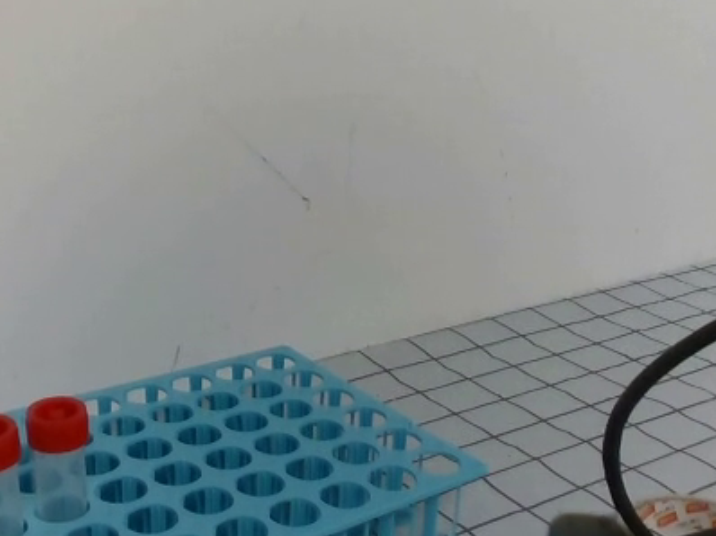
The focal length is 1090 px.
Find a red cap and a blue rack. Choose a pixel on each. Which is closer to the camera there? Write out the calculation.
Red cap: pixel (56, 419), depth ≈ 53.8 cm
Blue rack: pixel (252, 481), depth ≈ 60.7 cm
Compare the depths: 53.8 < 60.7
Answer: red cap
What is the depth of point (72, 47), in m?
0.669
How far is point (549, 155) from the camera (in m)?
0.953
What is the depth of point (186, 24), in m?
0.707
